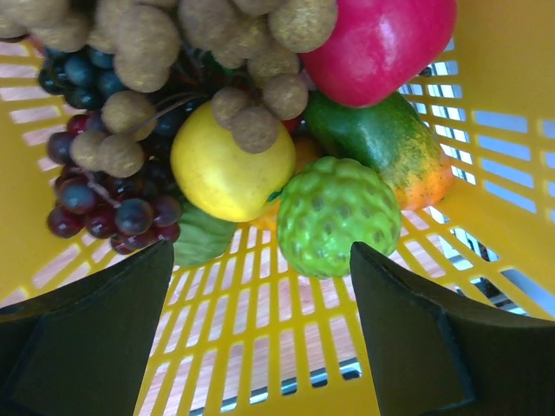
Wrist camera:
straight-line distance the surface at (283, 373) to the surface at (308, 110) (cm) = 16.7
depth to the surface at (35, 320) (cm) = 6.6
sensor-to-surface at (353, 322) distance (cm) = 18.6
